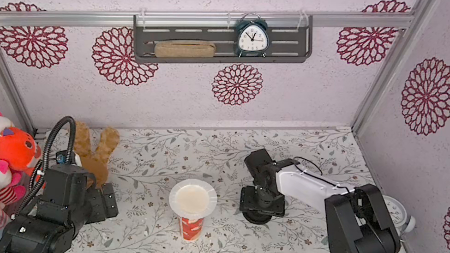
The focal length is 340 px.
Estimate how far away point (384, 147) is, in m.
1.150
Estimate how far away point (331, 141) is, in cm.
121.1
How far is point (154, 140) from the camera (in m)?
1.212
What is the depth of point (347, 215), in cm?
55.3
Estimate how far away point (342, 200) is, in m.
0.563
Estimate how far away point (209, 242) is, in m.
0.964
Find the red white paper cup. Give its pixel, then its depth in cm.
(191, 230), 89.9 cm
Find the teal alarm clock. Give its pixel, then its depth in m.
(252, 38), 0.914 m
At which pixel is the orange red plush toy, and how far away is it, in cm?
(12, 143), 88.8 cm
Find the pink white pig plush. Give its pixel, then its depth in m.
(5, 182), 0.889 m
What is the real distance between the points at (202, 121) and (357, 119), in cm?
55.6
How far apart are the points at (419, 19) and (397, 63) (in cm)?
13.8
